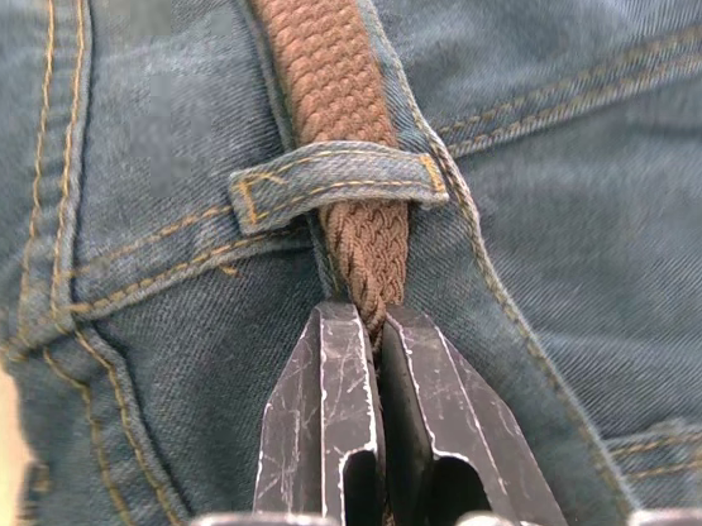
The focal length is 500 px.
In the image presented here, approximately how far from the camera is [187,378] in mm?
100

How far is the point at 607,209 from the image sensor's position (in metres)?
0.127

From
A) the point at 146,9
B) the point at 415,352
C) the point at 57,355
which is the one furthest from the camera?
the point at 146,9

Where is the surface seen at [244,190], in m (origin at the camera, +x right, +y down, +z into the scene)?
(-0.023, -0.015, 0.105)

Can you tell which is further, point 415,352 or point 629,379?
point 629,379

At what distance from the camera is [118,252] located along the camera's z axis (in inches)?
4.03

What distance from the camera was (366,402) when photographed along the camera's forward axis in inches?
2.53

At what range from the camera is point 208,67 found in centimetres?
11.8

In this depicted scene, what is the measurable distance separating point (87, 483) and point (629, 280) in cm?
12.8

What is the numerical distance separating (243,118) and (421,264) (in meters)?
0.054

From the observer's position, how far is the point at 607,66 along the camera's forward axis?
13.8cm

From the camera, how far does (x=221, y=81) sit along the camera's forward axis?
118 millimetres

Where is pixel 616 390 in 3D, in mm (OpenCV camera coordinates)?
(59, 29, 113)

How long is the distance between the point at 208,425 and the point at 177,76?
80mm

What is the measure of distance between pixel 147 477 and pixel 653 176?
13.9cm

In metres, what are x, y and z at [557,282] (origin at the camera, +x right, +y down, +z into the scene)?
(0.049, 0.005, 0.121)

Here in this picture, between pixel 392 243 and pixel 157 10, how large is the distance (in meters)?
0.083

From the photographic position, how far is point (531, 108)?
5.22 inches

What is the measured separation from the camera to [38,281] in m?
0.100

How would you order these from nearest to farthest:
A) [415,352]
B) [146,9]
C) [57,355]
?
[415,352], [57,355], [146,9]

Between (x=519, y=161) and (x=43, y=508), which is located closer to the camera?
(x=43, y=508)

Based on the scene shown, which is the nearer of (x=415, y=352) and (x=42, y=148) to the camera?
(x=415, y=352)

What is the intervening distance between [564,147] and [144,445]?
122mm
